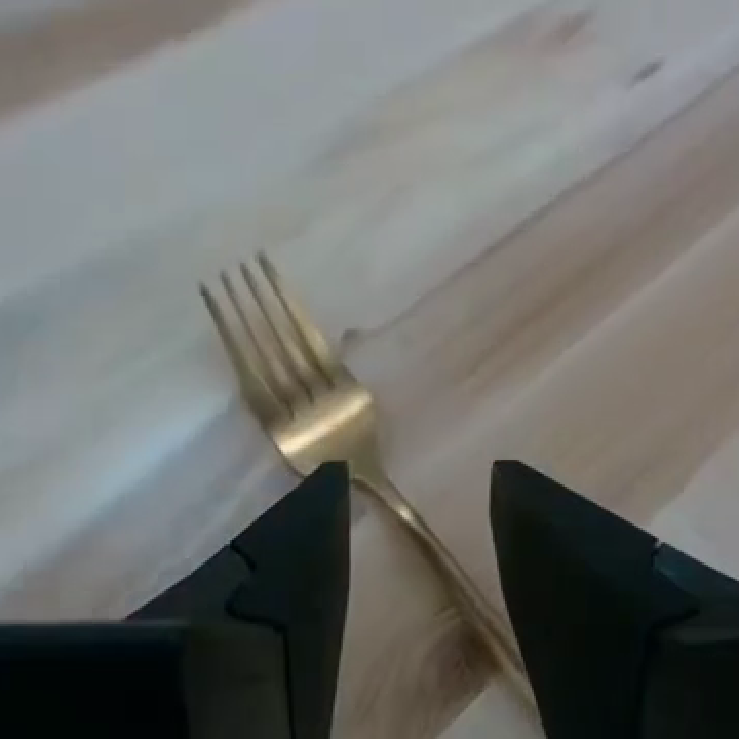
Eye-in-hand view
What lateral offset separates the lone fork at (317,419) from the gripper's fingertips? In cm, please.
2.0 cm left
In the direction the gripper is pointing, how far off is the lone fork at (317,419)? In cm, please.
4.4 cm
